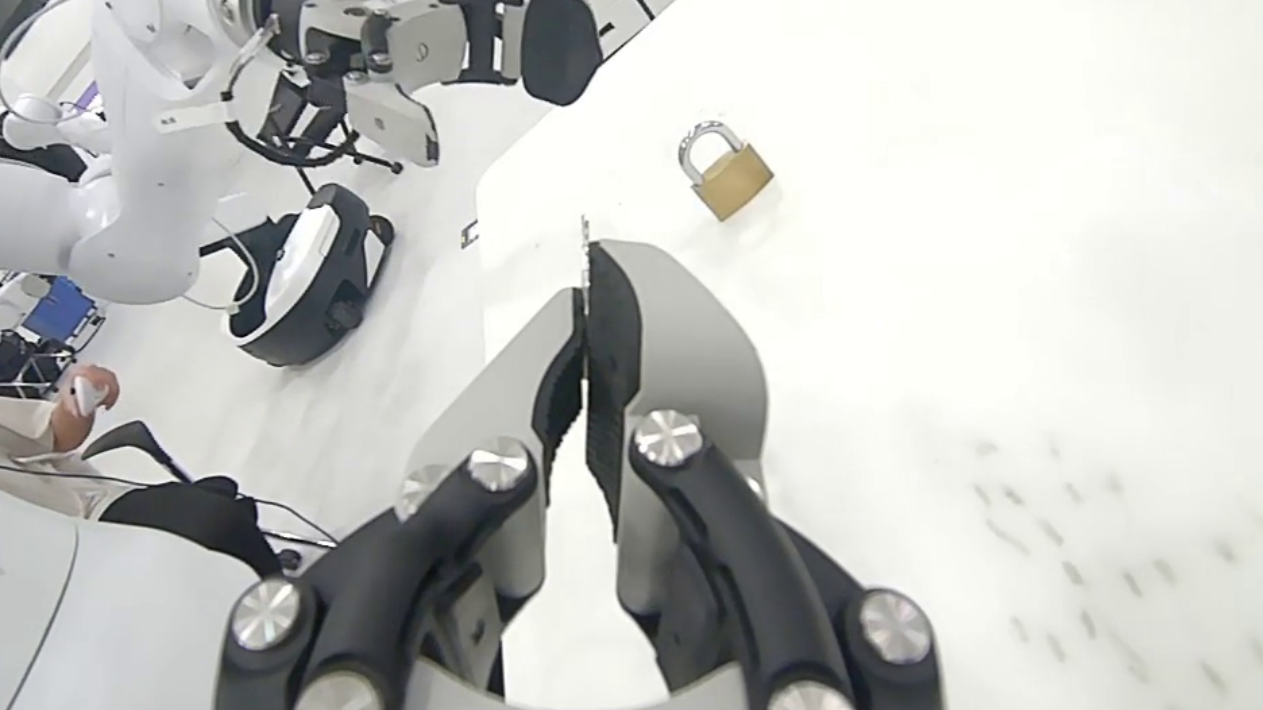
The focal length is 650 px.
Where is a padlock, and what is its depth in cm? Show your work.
Position in the image: (737, 177)
Edges: (693, 188), (745, 144)
Size in pixels = √((745 − 693)² + (188 − 144)²) = 68 px
True size ≈ 3.9 cm
Distance = focal length × true size / size in pixels = 650 × 3.9 / 68 = 37.3 cm
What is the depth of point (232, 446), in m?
2.346
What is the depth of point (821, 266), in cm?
33.9
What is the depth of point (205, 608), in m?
0.421
